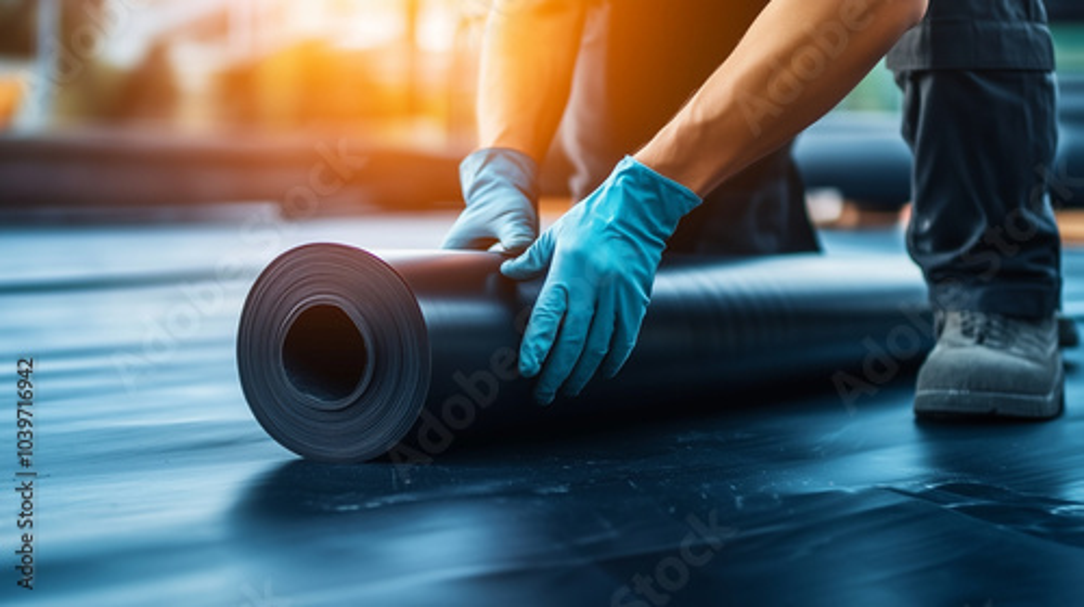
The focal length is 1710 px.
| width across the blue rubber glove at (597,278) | 0.11 m |
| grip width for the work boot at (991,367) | 0.09 m |
